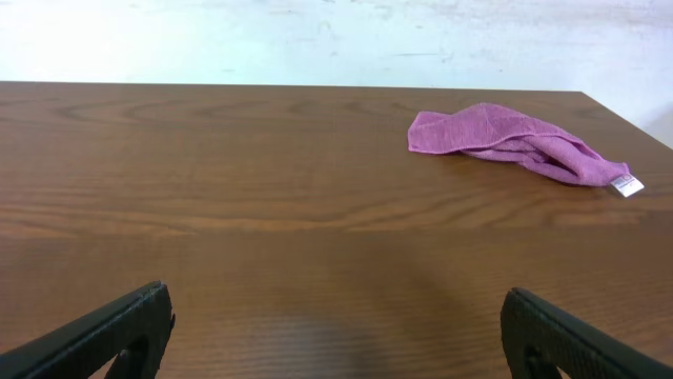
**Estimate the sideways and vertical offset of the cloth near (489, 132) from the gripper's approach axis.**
right by 7.6 in, down by 1.6 in

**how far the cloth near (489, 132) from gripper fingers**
15.6 in

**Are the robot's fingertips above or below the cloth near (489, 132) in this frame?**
below

